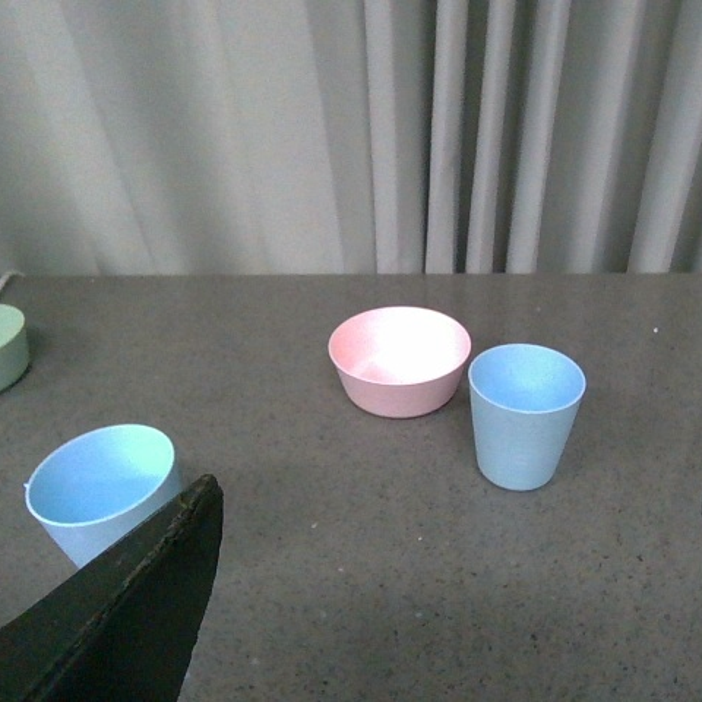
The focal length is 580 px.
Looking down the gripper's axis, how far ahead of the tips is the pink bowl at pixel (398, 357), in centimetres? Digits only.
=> 39.7
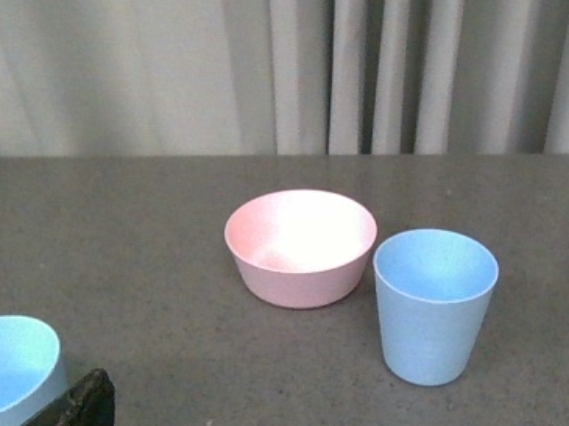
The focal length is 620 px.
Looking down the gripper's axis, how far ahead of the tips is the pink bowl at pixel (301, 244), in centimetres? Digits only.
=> 39.7
